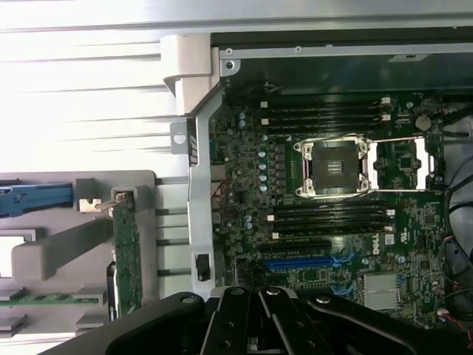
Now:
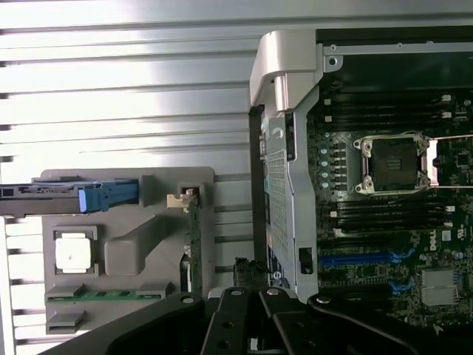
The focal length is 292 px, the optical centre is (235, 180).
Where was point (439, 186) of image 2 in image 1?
[380, 189]
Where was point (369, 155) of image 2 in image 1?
[309, 158]
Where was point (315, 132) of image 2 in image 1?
[255, 134]
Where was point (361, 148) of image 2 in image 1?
[301, 151]
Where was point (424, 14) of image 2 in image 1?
[367, 16]
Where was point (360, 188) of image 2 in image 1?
[300, 191]
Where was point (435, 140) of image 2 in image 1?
[375, 142]
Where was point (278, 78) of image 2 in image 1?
[176, 82]
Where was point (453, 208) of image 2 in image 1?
[393, 211]
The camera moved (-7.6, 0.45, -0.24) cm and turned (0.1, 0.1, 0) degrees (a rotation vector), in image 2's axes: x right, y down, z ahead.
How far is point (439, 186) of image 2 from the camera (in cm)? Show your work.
Match in image 1: (380, 189)
Lens distortion: small
Corrected for the turn = (380, 189) rotated by (-0.1, -0.1, 0) degrees = (379, 190)
Parallax in x = 379 - 439 = -60 px
Pixels from centre = 379 - 235 = 144 px
Depth = (focal length * move right - pixels from centre * move ahead) / parallax = (292 * (-7.6) - 144 * (-0.24)) / (-60) = (-2219.2 - (-34.56)) / (-60) = -2184.64 / (-60) = 36.4 cm
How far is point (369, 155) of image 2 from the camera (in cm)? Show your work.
Match in image 1: (309, 158)
Lens distortion: small
Corrected for the turn = (309, 158) rotated by (-0.1, -0.1, 0) degrees = (308, 159)
Parallax in x = 308 - 369 = -61 px
Pixels from centre = 308 - 235 = 73 px
Depth = (focal length * move right - pixels from centre * move ahead) / parallax = (292 * (-7.6) - 73 * (-0.24)) / (-61) = (-2219.2 - (-17.52)) / (-61) = -2201.68 / (-61) = 36.1 cm
